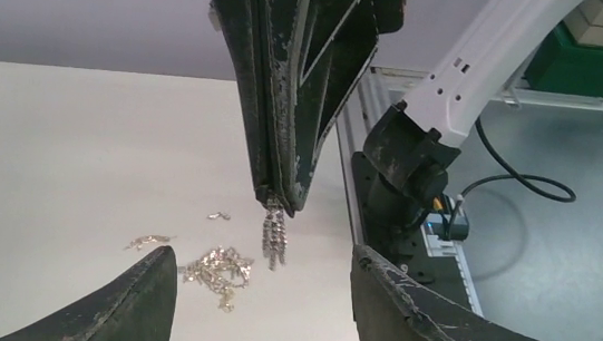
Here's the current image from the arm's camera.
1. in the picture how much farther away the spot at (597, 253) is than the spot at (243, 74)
46.7 centimetres
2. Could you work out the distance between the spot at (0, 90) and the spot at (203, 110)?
28.4 centimetres
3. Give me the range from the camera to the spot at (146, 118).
65.2 centimetres
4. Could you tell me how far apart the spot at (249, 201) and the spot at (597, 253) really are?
43.6 centimetres
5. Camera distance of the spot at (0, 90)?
64.6 centimetres
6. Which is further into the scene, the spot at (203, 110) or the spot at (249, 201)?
the spot at (203, 110)
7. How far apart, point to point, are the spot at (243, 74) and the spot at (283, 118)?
1.8 centimetres
